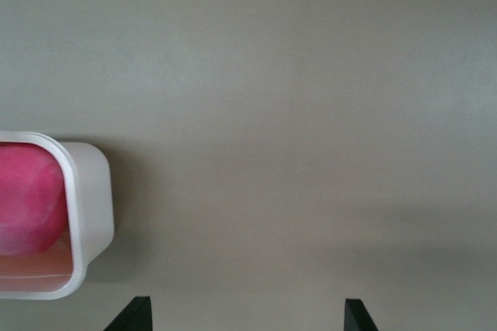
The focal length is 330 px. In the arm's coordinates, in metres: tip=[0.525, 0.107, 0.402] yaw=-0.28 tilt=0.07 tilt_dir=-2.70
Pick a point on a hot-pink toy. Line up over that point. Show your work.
Hot-pink toy: at (30, 199)
Spot straight below the gripper: (278, 183)
Gap right in the image ≈ -0.318 m
Gap up in the image ≈ 0.006 m, ignoring height (the point only appears below the landing spot because of the viewpoint)
Image right, in the arm's axes = (cos(yaw), sin(yaw)) = (cos(-0.28), sin(-0.28)) = (0.961, -0.276)
Image up, in the arm's axes = (-sin(yaw), cos(yaw)) = (0.276, 0.961)
Move = gap right * image right + gap up * image up = -0.318 * (0.961, -0.276) + 0.006 * (0.276, 0.961) = (-0.304, 0.094) m
Goal = tip + move = (0.525, 0.107) + (-0.304, 0.094) = (0.221, 0.201) m
Length of the move = sqrt((-0.304)^2 + 0.094^2) = 0.318 m
Lined up to begin with (within 0.02 m)? 0.318 >= 0.02, so no
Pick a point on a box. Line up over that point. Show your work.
Box: at (88, 203)
Spot straight below the gripper: (278, 183)
Gap right in the image ≈ -0.269 m
Gap up in the image ≈ -0.009 m
Image right, in the arm's axes = (cos(yaw), sin(yaw)) = (cos(-0.28), sin(-0.28)) = (0.961, -0.276)
Image up, in the arm's axes = (-sin(yaw), cos(yaw)) = (0.276, 0.961)
Move = gap right * image right + gap up * image up = -0.269 * (0.961, -0.276) + (-0.009) * (0.276, 0.961) = (-0.261, 0.066) m
Goal = tip + move = (0.525, 0.107) + (-0.261, 0.066) = (0.264, 0.173) m
Length of the move = sqrt((-0.261)^2 + 0.066^2) = 0.269 m
Lined up to begin with (within 0.02 m)? 0.269 >= 0.02, so no
